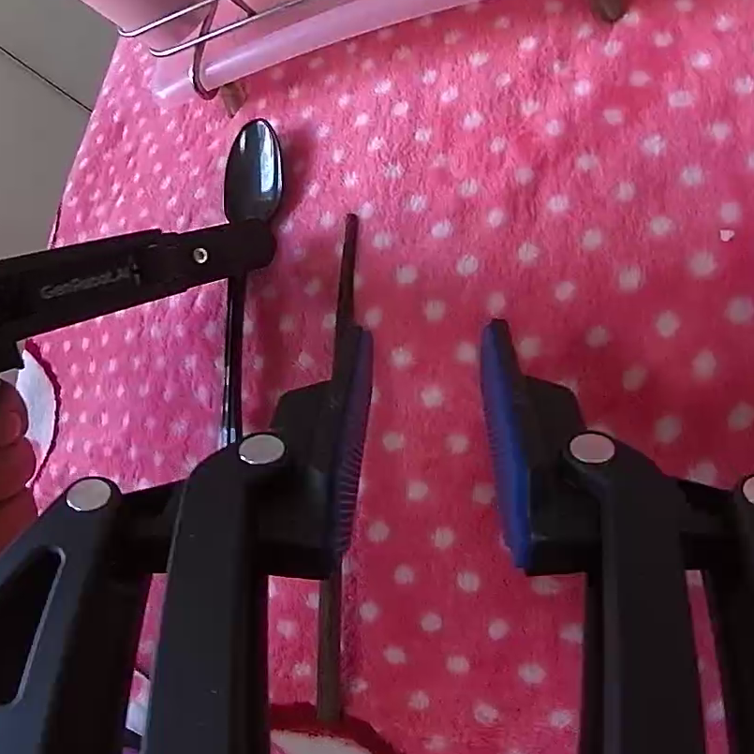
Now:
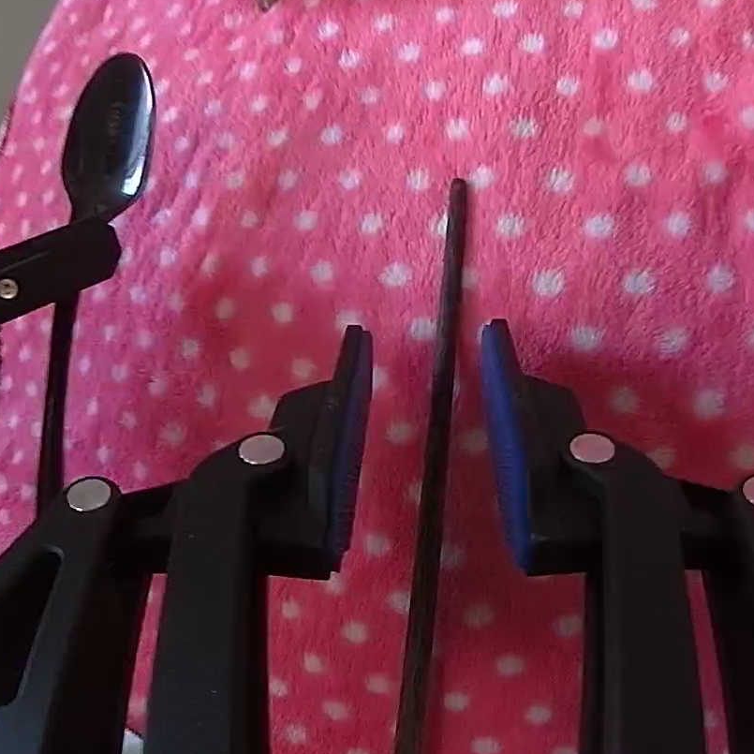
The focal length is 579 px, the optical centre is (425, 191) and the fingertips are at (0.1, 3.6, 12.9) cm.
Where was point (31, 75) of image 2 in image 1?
[71, 185]
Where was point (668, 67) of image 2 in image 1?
[493, 105]
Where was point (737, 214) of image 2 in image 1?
[543, 202]
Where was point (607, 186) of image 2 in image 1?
[447, 201]
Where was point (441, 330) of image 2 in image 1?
[338, 320]
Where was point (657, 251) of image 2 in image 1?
[481, 239]
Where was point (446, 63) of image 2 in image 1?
[345, 135]
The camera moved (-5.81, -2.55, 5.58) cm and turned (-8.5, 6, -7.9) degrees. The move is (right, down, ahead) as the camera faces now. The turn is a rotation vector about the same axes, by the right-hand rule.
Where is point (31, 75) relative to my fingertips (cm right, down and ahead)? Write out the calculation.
Same point in image 1: (71, 185)
Lens distortion: too large to triangulate
Estimated depth ≈ 24.4 cm
Right of the camera ≈ -20.4 cm
Down from the camera ≈ -6.0 cm
Offset = (right, down, depth) - fingertips = (-20.4, -6.0, 24.4) - (0.1, 3.6, 12.9) = (-20.5, -9.6, 11.5) cm
Between the fingers? no
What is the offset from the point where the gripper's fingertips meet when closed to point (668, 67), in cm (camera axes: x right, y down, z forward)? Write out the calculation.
Same point in image 1: (493, 105)
Lens distortion: too large to triangulate
Estimated depth ≈ 14.7 cm
Right of the camera ≈ 6.7 cm
Down from the camera ≈ -3.4 cm
Offset = (right, down, depth) - fingertips = (6.7, -3.4, 14.7) - (0.1, 3.6, 12.9) = (6.6, -7.0, 1.8) cm
Between the fingers? no
